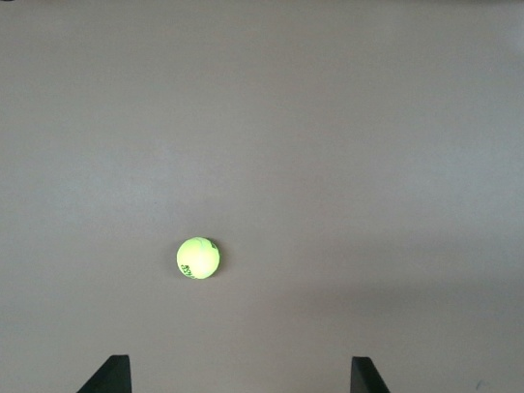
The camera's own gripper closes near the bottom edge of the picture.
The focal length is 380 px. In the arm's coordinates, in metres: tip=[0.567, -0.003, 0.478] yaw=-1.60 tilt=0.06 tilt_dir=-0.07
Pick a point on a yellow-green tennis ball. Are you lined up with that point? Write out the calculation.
Yellow-green tennis ball: at (197, 254)
Spot straight below the gripper: (258, 265)
Gap right in the picture ≈ -0.094 m
Gap up in the picture ≈ 0.024 m
Picture right, in the arm's axes = (cos(yaw), sin(yaw)) = (cos(-1.60), sin(-1.60)) = (-0.029, -1.000)
Picture up, in the arm's axes = (-sin(yaw), cos(yaw)) = (1.000, -0.029)
Move = gap right × picture right + gap up × picture up = -0.094 × (-0.029, -1.000) + 0.024 × (1.000, -0.029) = (0.027, 0.093) m
New position = tip + move = (0.567, -0.003) + (0.027, 0.093) = (0.594, 0.090) m
Length of the move = √(0.027² + 0.093²) = 0.097 m
Lined up (within 0.02 m)? 0.097 ≥ 0.02, so no
